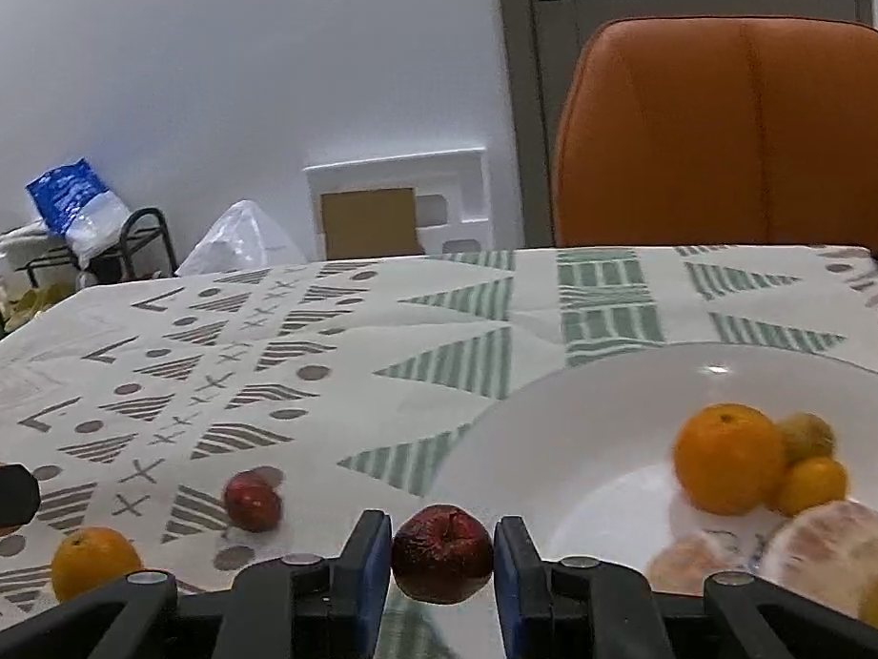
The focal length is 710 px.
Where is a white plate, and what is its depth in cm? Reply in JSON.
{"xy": [523, 455], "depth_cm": 26.6}
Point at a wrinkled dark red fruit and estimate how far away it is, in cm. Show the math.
Pixel: (442, 552)
Opposite edges: (441, 504), (441, 605)
Span in pixels = 605 - 504 = 101 px
Physical span ≈ 1.9 cm
Depth = focal length · physical span / span in pixels = 710 · 1.9 / 101 = 13.4 cm
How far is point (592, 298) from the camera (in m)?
0.428
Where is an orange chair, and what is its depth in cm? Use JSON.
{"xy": [771, 131], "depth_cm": 68.4}
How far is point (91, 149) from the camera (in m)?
1.849
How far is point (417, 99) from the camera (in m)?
1.645
